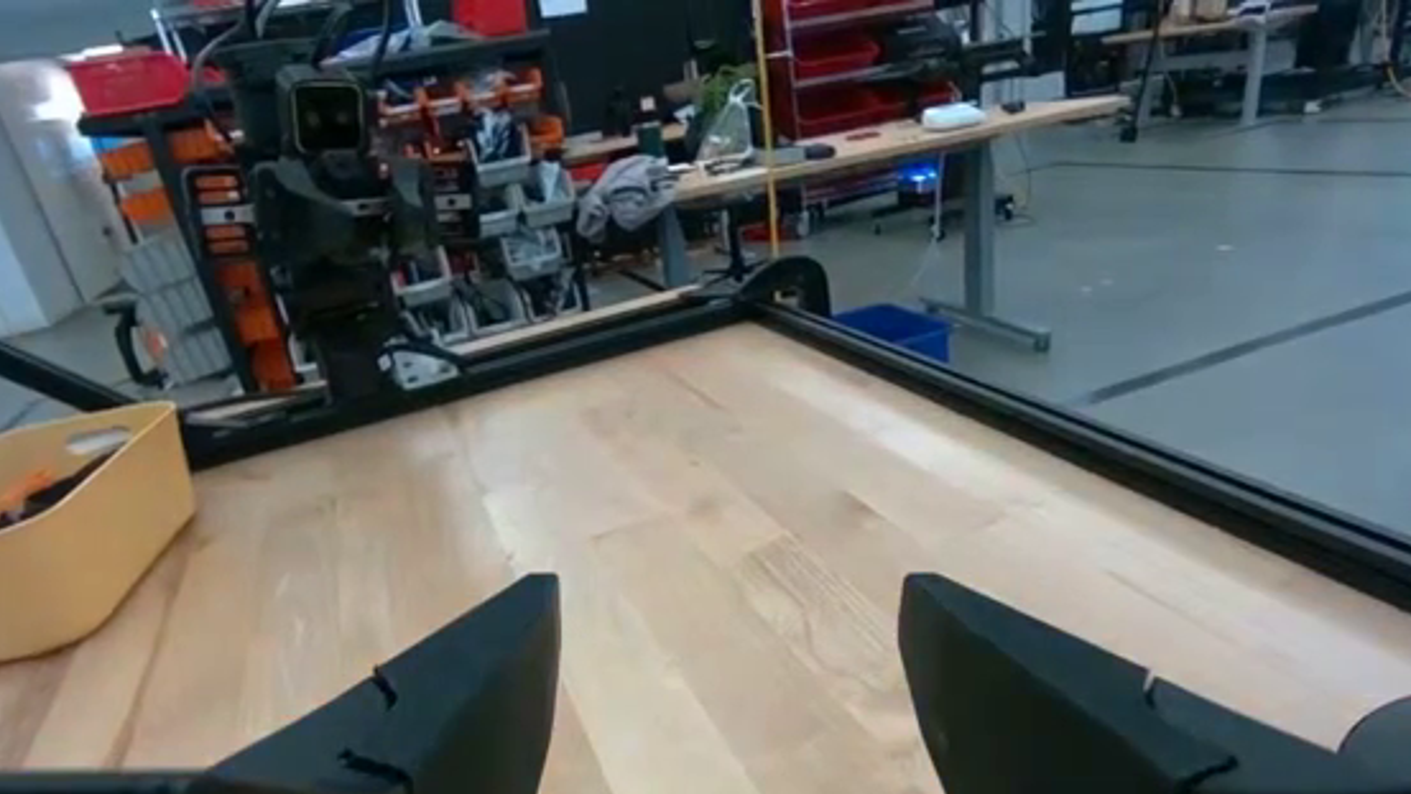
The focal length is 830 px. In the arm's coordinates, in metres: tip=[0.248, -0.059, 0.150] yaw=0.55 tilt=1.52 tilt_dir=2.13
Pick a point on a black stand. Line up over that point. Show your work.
Black stand: at (1399, 741)
Going straight down, the gripper lands: below the image
Gap right in the image ≈ 0.176 m
Gap up in the image ≈ 0.084 m
Image right, in the arm's axes = (cos(yaw), sin(yaw)) = (cos(0.55), sin(0.55)) = (0.853, 0.523)
Image up, in the arm's axes = (-sin(yaw), cos(yaw)) = (-0.523, 0.853)
Move = gap right × image right + gap up × image up = 0.176 × (0.853, 0.523) + 0.084 × (-0.523, 0.853) = (0.106, 0.164) m
Goal = tip + move = (0.248, -0.059) + (0.106, 0.164) = (0.354, 0.105) m
Length of the move = √(0.106² + 0.164²) = 0.195 m
Lined up before the move (within 0.02 m)? 0.195 ≥ 0.02, so no
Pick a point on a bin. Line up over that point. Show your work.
Bin: at (39, 575)
Going straight down, the gripper lands: below the image
Gap right in the image ≈ -0.347 m
Gap up in the image ≈ 0.268 m
Image right, in the arm's axes = (cos(yaw), sin(yaw)) = (cos(0.55), sin(0.55)) = (0.853, 0.523)
Image up, in the arm's axes = (-sin(yaw), cos(yaw)) = (-0.523, 0.853)
Move = gap right × image right + gap up × image up = -0.347 × (0.853, 0.523) + 0.268 × (-0.523, 0.853) = (-0.436, 0.047) m
Goal = tip + move = (0.248, -0.059) + (-0.436, 0.047) = (-0.188, -0.012) m
Length of the move = √((-0.436)² + 0.047²) = 0.439 m
Lined up before the move (within 0.02 m)? 0.439 ≥ 0.02, so no
